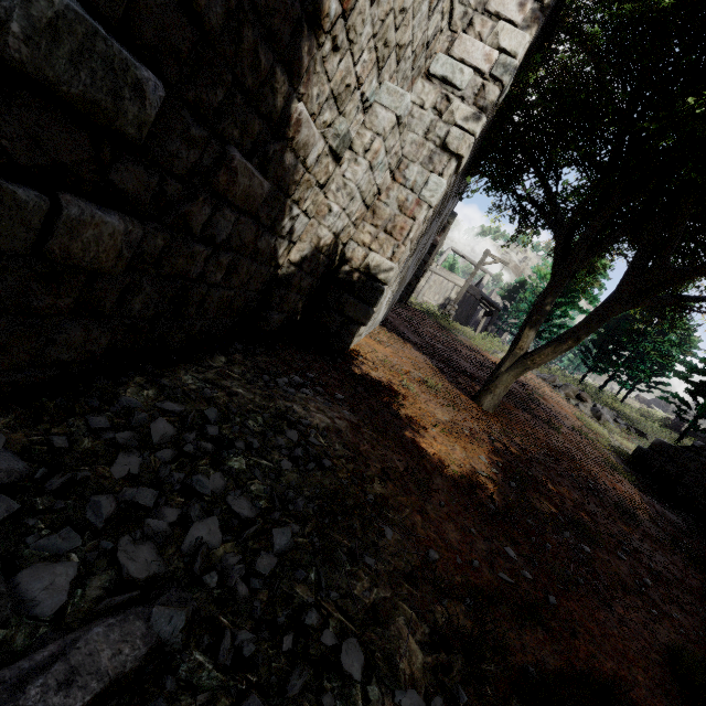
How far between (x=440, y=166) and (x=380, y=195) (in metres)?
1.13

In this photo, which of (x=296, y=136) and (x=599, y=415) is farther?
(x=599, y=415)

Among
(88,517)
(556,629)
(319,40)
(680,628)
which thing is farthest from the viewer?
(680,628)

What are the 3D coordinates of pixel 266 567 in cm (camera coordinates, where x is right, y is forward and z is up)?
(-54, 219, -133)

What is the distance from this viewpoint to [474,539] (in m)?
3.57

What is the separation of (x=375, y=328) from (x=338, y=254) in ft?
13.7

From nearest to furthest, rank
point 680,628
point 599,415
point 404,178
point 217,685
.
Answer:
point 217,685 → point 680,628 → point 404,178 → point 599,415

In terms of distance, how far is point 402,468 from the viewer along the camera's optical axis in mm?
4051

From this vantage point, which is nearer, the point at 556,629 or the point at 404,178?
the point at 556,629

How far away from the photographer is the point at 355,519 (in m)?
3.04

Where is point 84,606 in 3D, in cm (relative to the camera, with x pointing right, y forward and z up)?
(-124, 162, -116)

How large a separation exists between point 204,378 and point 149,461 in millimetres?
1350

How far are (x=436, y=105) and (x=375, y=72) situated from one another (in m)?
2.00

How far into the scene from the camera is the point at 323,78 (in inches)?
141

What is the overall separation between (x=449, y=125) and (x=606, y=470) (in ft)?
27.0

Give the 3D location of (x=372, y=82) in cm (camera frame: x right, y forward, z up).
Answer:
(25, 455, 349)

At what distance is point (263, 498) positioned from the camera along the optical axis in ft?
8.93

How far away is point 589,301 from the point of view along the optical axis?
26.0 metres

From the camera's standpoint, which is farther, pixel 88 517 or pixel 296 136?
pixel 296 136

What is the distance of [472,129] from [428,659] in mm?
6930

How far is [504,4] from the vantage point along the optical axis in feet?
18.6

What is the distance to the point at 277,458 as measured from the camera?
3.19 m

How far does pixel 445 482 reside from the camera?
4285mm
